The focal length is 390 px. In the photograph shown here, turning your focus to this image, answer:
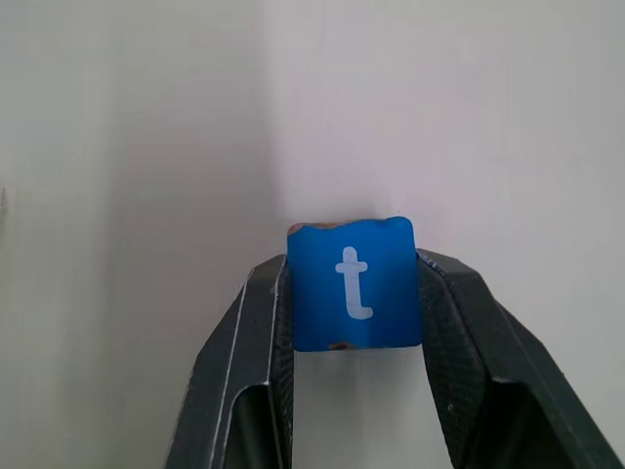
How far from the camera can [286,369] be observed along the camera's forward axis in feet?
0.233

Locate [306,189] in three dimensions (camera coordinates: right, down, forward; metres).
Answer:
(-0.001, -0.013, 0.112)

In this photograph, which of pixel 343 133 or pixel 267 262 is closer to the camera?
pixel 267 262

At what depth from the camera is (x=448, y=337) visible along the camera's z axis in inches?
2.73

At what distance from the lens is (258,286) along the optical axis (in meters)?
0.076

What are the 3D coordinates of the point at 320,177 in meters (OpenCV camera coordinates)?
(0.004, -0.016, 0.112)

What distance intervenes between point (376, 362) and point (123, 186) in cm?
8.6

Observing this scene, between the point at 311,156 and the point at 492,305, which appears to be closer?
the point at 492,305

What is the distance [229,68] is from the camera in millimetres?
121

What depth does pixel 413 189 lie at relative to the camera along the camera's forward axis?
0.366ft

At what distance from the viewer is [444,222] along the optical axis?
0.357 feet

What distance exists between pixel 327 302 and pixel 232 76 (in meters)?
0.077

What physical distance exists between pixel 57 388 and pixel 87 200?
0.051m

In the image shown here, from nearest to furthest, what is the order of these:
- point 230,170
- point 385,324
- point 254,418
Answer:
1. point 254,418
2. point 385,324
3. point 230,170

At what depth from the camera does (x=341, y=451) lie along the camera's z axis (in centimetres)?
9.1

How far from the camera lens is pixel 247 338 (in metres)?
0.065

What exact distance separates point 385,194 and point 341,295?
0.036 m

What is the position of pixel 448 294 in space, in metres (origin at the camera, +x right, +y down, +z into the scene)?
(0.026, 0.011, 0.071)

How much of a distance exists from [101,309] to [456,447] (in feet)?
0.300

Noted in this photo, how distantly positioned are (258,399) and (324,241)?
0.044m

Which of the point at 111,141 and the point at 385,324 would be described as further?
the point at 111,141

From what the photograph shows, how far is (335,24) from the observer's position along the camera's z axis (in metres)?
0.125

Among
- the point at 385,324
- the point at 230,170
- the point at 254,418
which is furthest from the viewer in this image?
the point at 230,170
